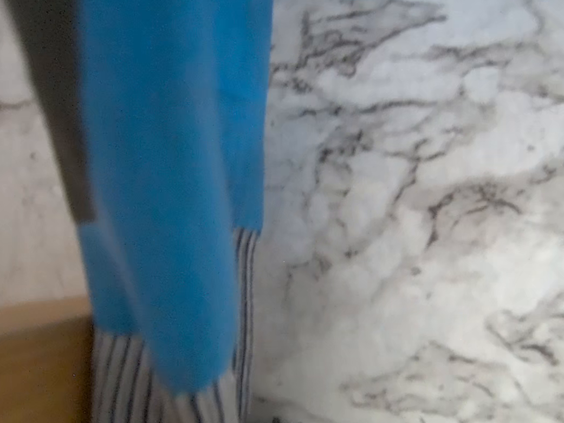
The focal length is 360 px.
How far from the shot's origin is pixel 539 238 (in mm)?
101

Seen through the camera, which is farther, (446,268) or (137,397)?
(446,268)

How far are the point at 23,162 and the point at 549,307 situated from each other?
0.496 ft

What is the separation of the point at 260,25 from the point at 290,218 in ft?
0.160

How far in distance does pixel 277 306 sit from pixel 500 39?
0.307 feet

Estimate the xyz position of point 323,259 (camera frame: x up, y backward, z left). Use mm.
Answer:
(-13, -102, -12)

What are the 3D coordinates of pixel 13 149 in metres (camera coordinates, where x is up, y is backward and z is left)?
(0.016, -0.104, 0.076)

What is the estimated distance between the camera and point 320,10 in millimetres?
108

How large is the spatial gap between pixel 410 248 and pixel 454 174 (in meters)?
0.023

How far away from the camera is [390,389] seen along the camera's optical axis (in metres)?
0.098

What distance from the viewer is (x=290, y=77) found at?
0.107 meters

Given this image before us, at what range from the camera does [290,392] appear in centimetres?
9.9

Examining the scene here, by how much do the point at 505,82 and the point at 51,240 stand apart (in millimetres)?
133

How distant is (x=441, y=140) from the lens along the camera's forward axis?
104 millimetres

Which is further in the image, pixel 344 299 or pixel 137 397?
pixel 344 299

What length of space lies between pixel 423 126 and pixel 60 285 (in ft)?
0.357

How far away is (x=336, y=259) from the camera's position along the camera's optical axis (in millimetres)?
102

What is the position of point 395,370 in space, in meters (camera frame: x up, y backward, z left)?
(-0.042, -0.099, -0.032)

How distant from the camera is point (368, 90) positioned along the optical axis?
0.347 feet

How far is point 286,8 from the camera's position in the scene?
0.107m

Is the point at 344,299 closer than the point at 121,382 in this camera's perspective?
No
